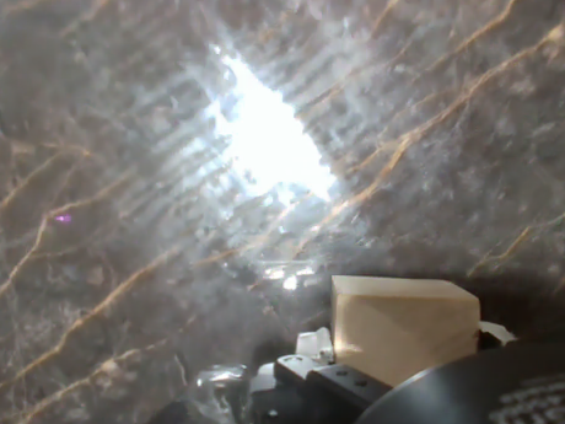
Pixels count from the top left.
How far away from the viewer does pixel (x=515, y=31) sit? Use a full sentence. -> Looking through the camera, pixel (x=515, y=31) is about 0.255 m away.
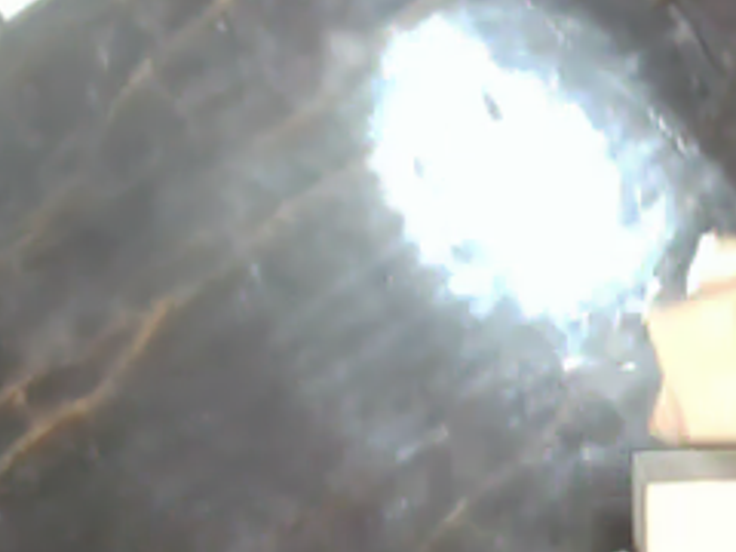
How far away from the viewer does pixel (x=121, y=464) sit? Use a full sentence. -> Looking through the camera, pixel (x=121, y=464) is about 0.394 m away.
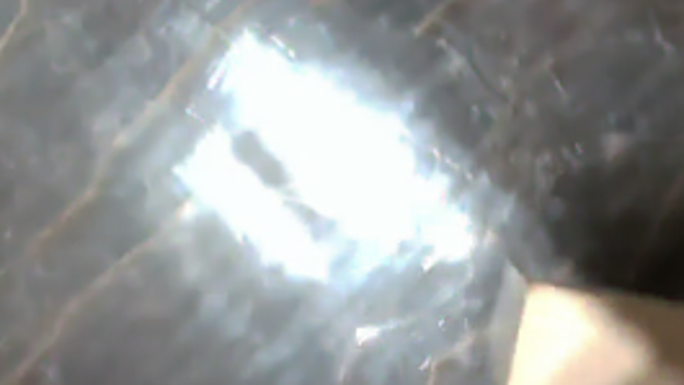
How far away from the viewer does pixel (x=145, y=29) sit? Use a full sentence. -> Looking through the camera, pixel (x=145, y=29) is about 0.310 m away.
